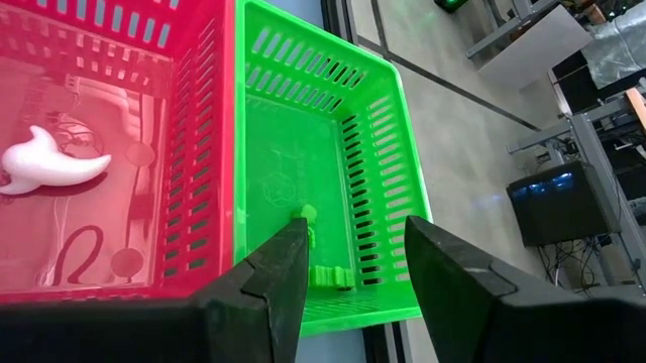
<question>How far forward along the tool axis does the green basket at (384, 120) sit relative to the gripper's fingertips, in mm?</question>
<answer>About 120 mm</answer>
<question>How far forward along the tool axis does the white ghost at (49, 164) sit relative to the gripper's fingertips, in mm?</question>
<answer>About 23 mm</answer>
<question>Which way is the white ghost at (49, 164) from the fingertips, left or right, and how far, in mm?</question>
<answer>114 mm to the left</answer>
